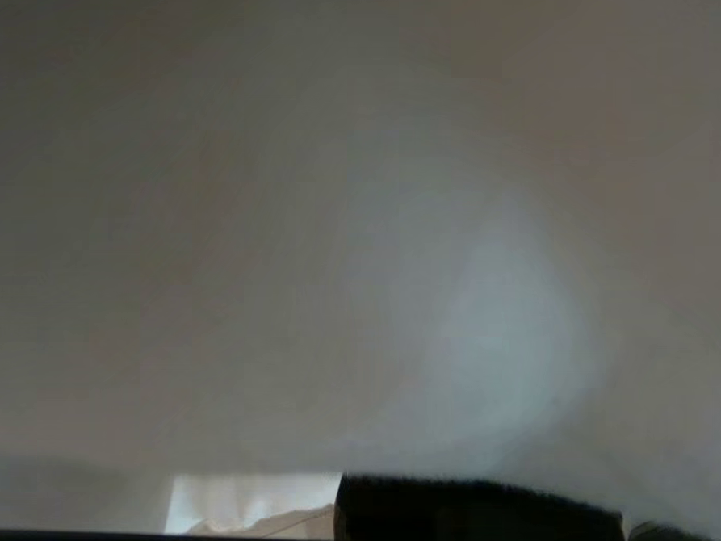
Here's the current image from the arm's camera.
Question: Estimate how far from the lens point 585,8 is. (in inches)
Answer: About 4.5 inches from the camera.

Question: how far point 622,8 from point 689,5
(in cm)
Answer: Estimated: 1.7 centimetres.

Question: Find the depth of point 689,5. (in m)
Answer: Approximately 0.116 metres.

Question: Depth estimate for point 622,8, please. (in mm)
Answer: 115 millimetres, roughly.

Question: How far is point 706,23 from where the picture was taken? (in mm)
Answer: The camera is 117 millimetres from point 706,23.

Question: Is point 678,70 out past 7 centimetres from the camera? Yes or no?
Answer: yes

